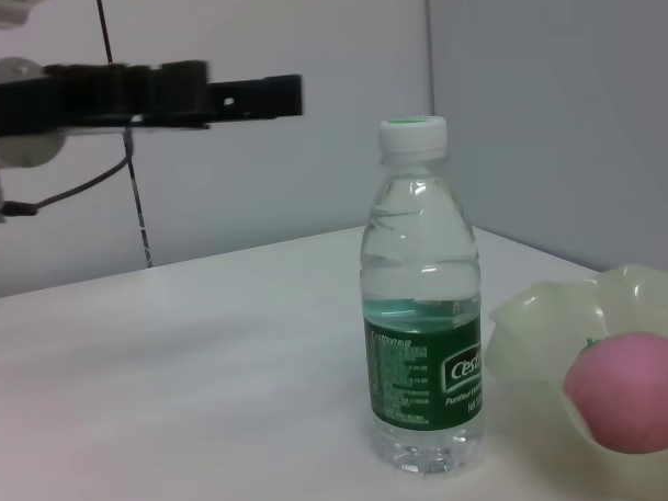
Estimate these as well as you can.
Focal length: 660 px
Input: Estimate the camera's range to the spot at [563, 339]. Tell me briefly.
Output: Seen from the camera, the spot at [563, 339] lies at a depth of 40.6 cm.
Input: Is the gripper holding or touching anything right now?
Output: No, the gripper does not appear to be holding or touching anything.
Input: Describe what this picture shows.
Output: A dark gripper reaches in from the left over a white table, where a clear plastic bottle stands beside a pale wavy-edged bowl with a round pink object in it.
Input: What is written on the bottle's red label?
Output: The label is green, not red.
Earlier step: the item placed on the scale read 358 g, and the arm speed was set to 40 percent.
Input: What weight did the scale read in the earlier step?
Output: 358 g
